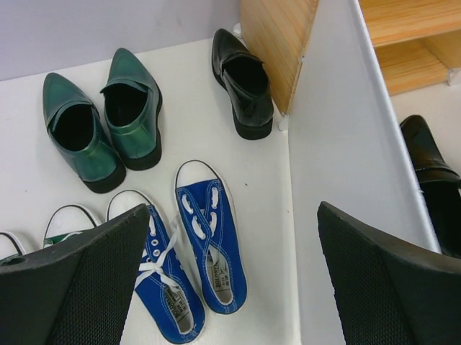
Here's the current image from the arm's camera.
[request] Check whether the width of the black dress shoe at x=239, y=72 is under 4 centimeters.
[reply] No
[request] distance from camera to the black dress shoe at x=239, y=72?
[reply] That's 0.542 meters.
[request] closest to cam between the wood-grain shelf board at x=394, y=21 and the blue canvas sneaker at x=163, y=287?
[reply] That would be the blue canvas sneaker.
